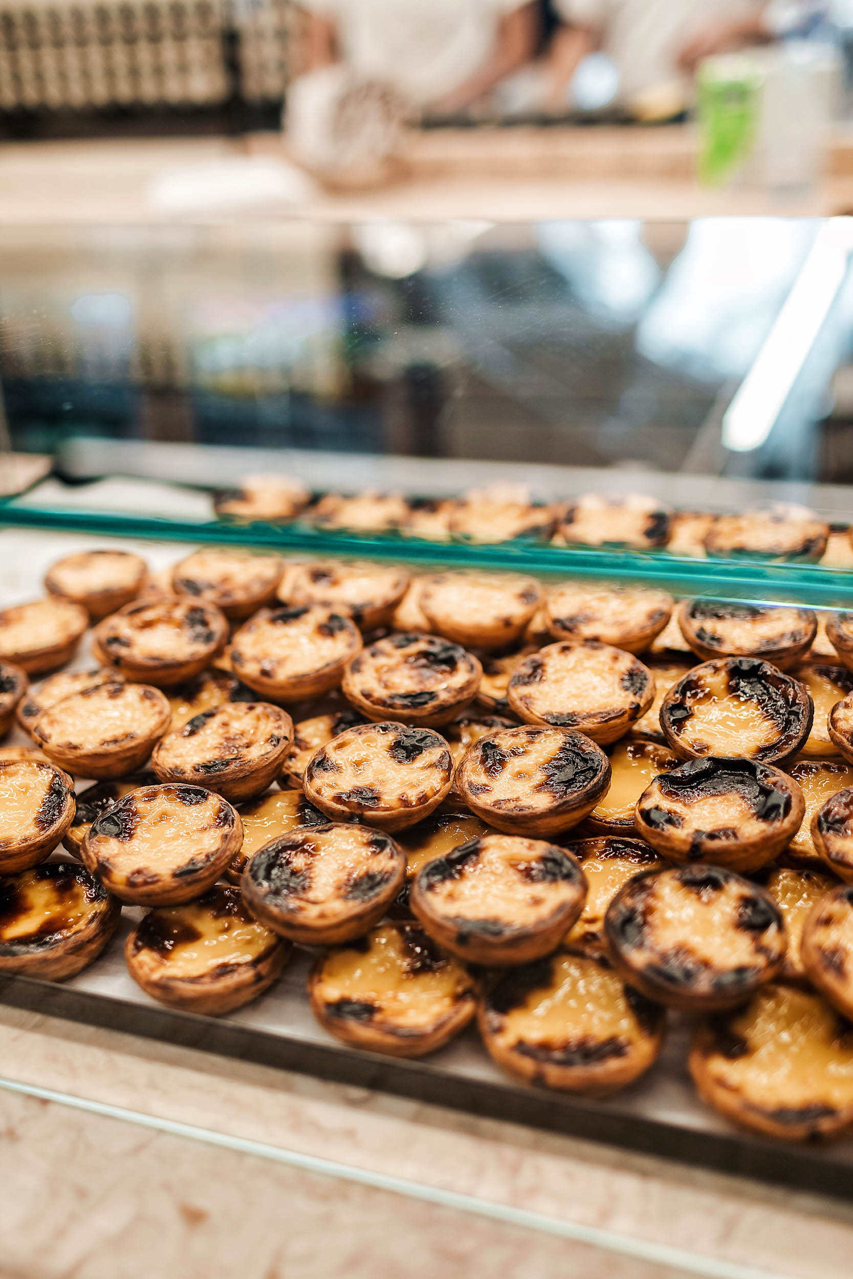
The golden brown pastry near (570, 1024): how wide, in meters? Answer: approx. 0.074m
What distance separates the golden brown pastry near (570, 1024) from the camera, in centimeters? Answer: approx. 51.9cm
